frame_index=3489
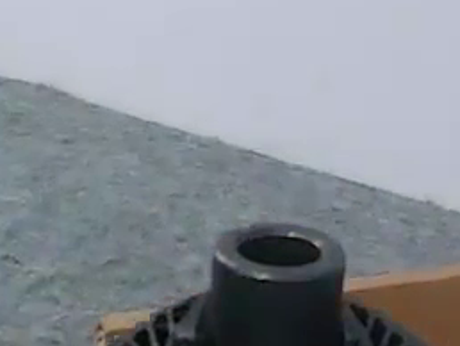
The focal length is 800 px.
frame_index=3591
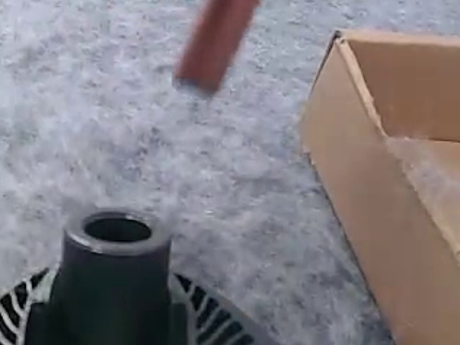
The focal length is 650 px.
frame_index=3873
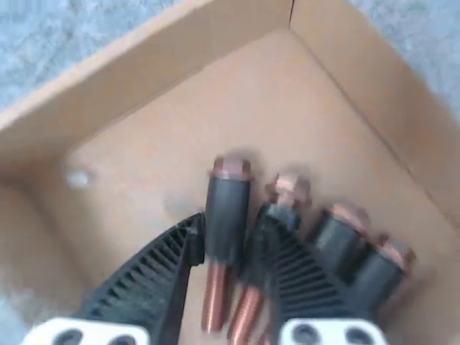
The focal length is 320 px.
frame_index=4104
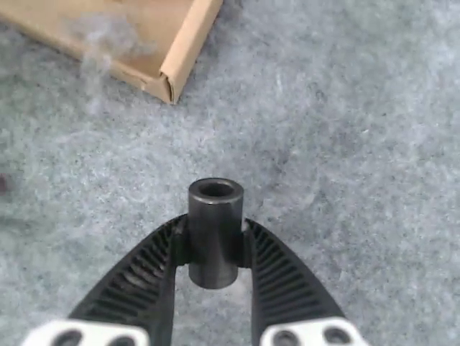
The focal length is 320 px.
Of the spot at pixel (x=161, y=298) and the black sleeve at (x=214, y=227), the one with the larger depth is the black sleeve at (x=214, y=227).
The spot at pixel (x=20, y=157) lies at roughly 14.4 cm from the camera.
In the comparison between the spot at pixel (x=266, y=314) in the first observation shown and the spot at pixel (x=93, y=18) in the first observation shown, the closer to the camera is the spot at pixel (x=266, y=314) in the first observation shown.
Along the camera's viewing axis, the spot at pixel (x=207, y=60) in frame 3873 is 16.2 cm out.
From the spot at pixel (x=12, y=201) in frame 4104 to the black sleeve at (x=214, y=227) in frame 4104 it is 9.7 cm.
